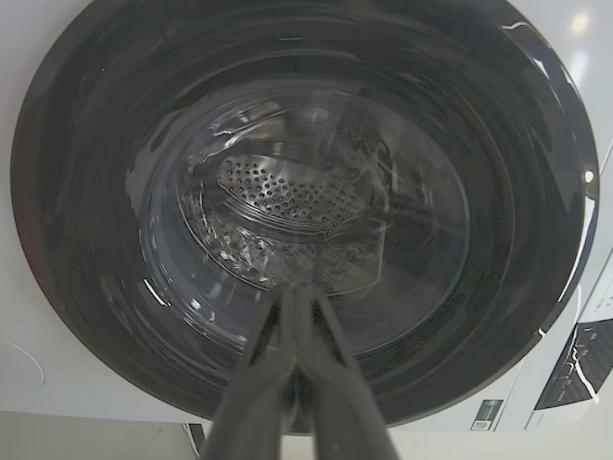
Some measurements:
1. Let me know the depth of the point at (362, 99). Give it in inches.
13.6
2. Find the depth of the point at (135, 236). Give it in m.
0.405
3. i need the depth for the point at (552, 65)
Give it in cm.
28.2
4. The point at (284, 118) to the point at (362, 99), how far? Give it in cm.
6.5
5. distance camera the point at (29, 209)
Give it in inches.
14.4
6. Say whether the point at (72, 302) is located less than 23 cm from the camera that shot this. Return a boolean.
false
